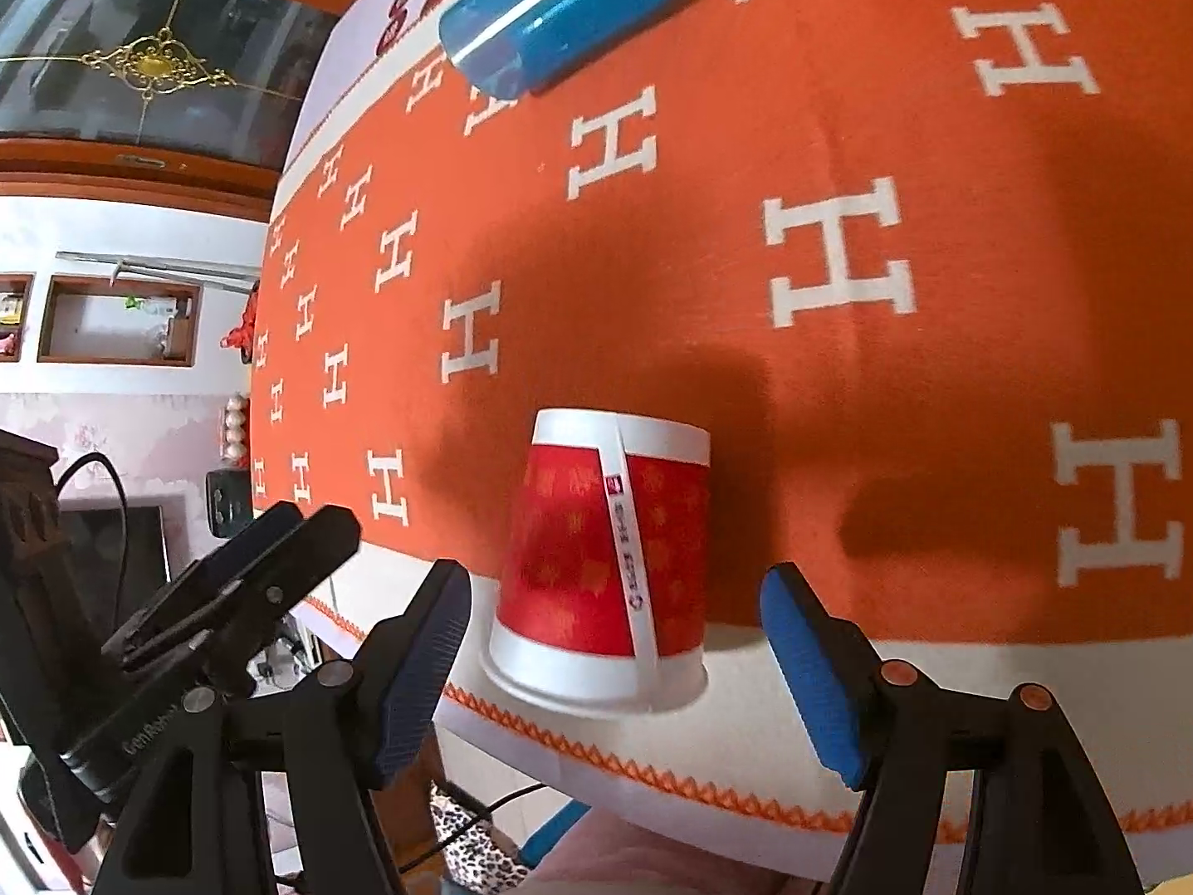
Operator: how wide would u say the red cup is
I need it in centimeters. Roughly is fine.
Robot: Roughly 6 cm.
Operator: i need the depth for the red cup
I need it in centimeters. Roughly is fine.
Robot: Roughly 13 cm.
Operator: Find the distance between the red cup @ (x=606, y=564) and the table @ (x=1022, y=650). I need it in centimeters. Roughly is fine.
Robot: Roughly 13 cm.
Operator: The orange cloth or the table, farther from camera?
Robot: The orange cloth.
